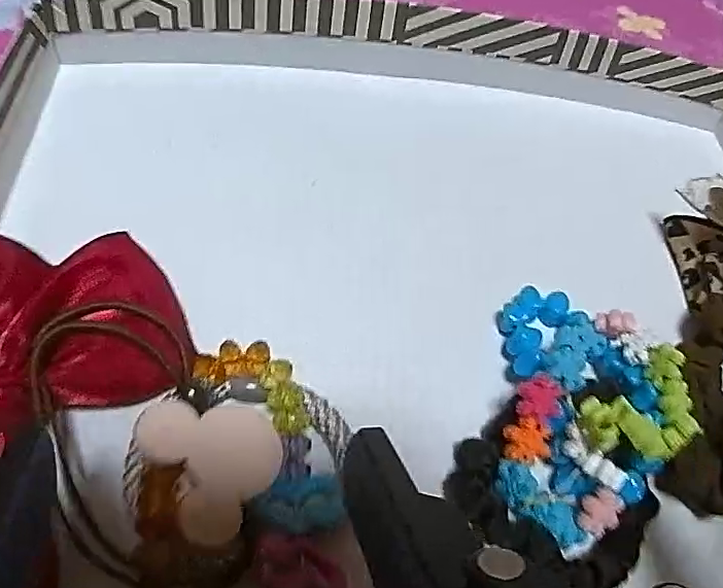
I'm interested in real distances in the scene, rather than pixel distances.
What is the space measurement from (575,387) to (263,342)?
8.5 cm

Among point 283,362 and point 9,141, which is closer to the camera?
point 283,362

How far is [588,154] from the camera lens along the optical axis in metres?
0.254

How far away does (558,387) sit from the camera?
0.533 ft

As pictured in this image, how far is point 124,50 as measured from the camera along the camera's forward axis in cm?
23.4

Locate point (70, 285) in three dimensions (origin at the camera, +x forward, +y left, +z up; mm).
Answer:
(153, 75, 2)

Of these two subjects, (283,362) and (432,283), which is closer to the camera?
(283,362)

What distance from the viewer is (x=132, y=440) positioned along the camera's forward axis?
155 mm

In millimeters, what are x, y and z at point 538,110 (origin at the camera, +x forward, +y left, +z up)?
(262, -80, 77)

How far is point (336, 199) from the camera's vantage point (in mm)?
214

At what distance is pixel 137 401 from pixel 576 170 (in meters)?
0.189

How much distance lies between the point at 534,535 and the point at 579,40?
19.9cm

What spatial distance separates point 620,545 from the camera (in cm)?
15.1

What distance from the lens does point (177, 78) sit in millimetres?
237

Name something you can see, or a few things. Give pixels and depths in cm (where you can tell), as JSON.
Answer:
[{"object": "beige mouse-ear hair tie", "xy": [201, 442]}, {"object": "red bow", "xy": [10, 339], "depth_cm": 14.1}]

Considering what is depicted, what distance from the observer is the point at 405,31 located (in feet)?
0.790

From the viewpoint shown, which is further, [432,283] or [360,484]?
[432,283]

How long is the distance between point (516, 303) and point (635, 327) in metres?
0.039
